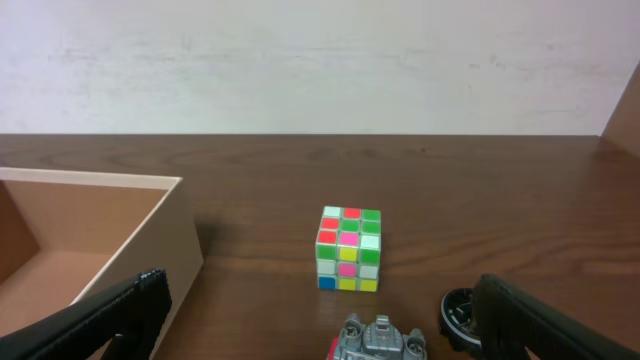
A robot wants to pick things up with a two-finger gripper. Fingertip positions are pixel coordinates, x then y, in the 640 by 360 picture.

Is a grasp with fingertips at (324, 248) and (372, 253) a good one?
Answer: No

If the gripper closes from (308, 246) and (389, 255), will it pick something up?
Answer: Yes

